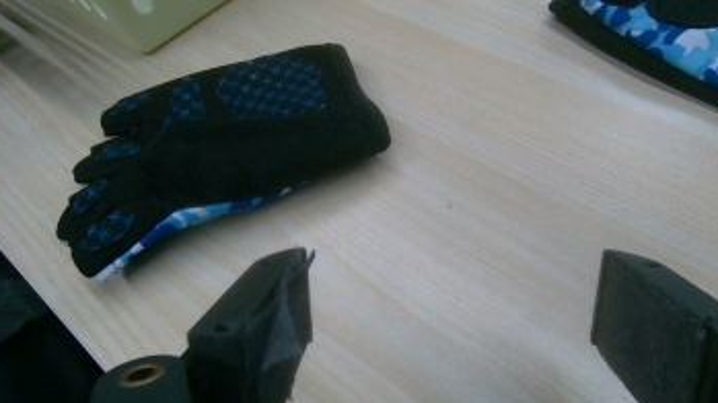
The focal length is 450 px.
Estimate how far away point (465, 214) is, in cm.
15.7
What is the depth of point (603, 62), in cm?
18.9
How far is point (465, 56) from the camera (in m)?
0.20
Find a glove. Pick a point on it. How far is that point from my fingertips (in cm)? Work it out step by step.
Where the fingertips would meet: at (446, 272), depth ≈ 11.2 cm
Glove: at (245, 128), depth ≈ 16.2 cm
Ahead = object depth − fingertip depth = 16.2 − 11.2 = 5.0 cm
Right of the fingertips ≈ -6.9 cm
Down from the fingertips ≈ -4.9 cm
Total distance = √(ahead² + right² + down²) = √(5.0² + (-6.9)² + (-4.9)²) = 9.8 cm
